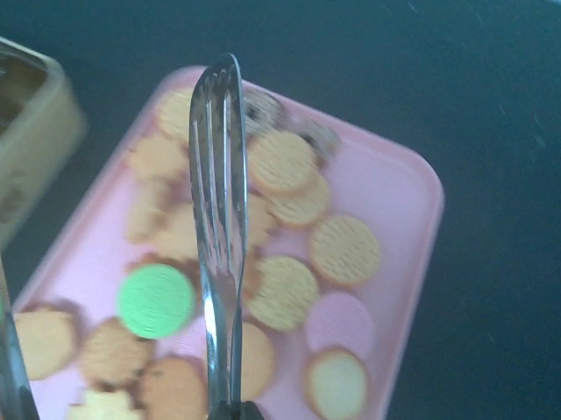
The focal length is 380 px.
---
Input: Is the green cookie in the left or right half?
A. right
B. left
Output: B. left
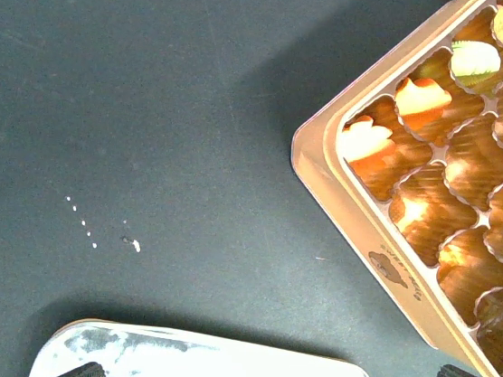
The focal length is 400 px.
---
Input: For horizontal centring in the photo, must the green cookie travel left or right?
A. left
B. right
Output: A. left
